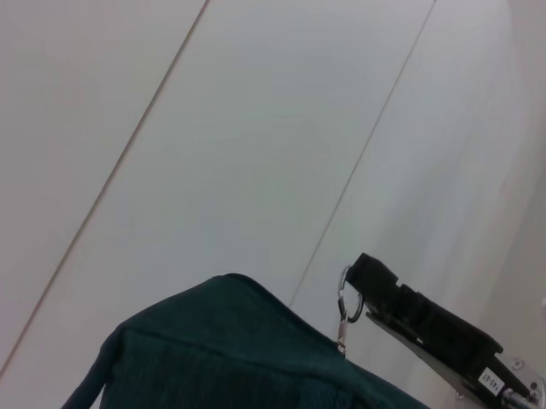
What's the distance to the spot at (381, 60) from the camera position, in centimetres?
The camera sees the spot at (381, 60) at a depth of 72.9 centimetres.
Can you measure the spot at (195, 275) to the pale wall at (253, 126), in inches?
The distance separating the spot at (195, 275) and the pale wall at (253, 126) is roughly 6.7 inches.
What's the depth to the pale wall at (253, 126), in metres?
The camera is separated from the pale wall at (253, 126) by 0.568 metres.
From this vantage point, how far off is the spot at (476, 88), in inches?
The z-distance from the camera to the spot at (476, 88) is 39.4 inches.
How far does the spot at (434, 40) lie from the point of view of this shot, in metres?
From the lens, the spot at (434, 40) is about 0.827 metres away.
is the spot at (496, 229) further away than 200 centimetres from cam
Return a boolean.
False
